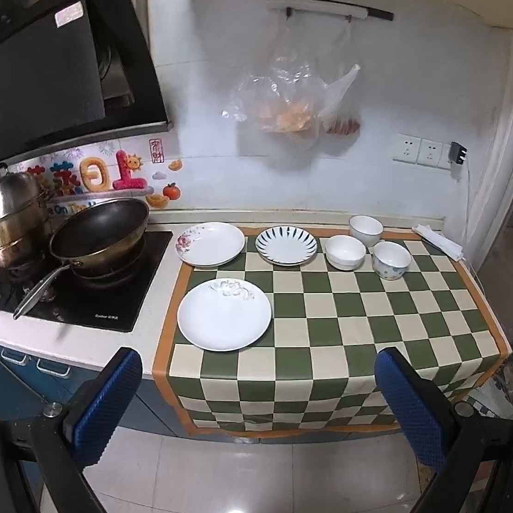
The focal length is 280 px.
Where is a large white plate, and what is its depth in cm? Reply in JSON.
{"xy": [224, 314], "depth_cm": 65.6}
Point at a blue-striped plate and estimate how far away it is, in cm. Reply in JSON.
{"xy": [288, 245], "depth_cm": 85.2}
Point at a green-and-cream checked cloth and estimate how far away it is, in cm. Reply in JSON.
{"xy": [352, 317], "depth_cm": 64.4}
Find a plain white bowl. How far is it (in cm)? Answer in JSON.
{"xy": [345, 252], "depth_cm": 76.7}
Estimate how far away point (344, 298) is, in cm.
68.7
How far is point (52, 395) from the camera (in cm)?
80.3
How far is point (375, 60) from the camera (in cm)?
57.3
